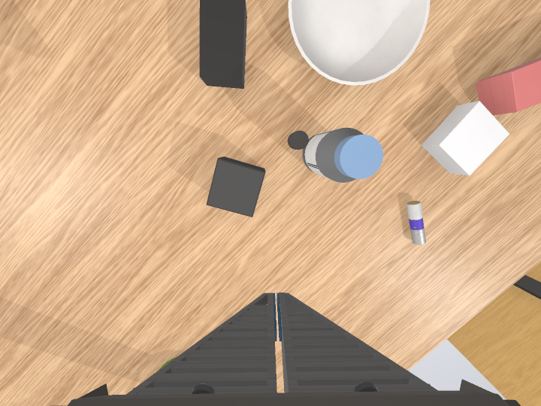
How far is it from the surface at <55, 205> over to the bowl @ <357, 36>? (in m) No need to be exact. Format: JSON
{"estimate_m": 0.37}
So how far away from us is the cap @ <298, 140> in this picture? (in m) No need to be exact. Format: JSON
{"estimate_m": 0.24}
I want to know how far the bottle @ <343, 155> is from the camera. (in m) No need to be exact. Format: JSON
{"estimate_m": 0.17}
